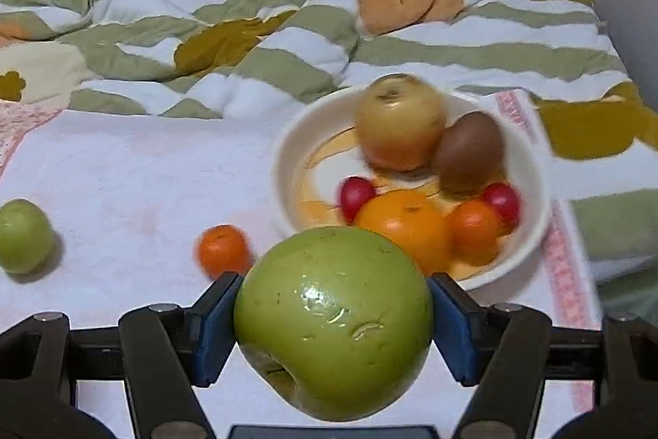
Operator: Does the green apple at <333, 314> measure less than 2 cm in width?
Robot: Nope.
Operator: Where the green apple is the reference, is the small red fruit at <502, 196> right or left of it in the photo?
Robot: right
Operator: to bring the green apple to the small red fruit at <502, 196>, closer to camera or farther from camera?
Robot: farther
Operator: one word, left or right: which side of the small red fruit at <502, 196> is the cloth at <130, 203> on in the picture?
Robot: left
